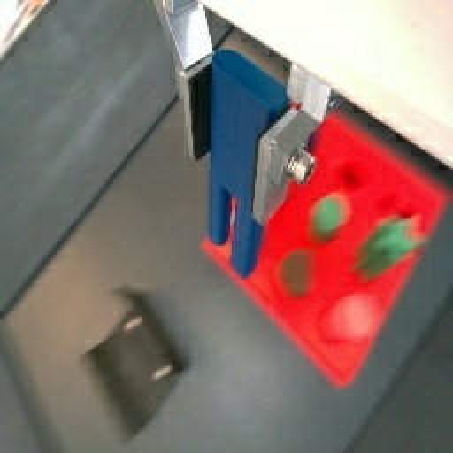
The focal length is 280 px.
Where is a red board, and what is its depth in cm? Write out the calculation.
Pixel: (377, 184)
Endpoints: (271, 318), (420, 171)
Apparent size = √((420 - 271)² + (318 - 171)²) = 209 px
Actual size ≈ 28.3 cm
Distance = focal length · actual size / apparent size = 280 · 28.3 / 209 = 37.9 cm
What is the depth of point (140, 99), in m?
0.505
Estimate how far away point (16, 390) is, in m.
0.456
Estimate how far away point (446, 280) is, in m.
0.379
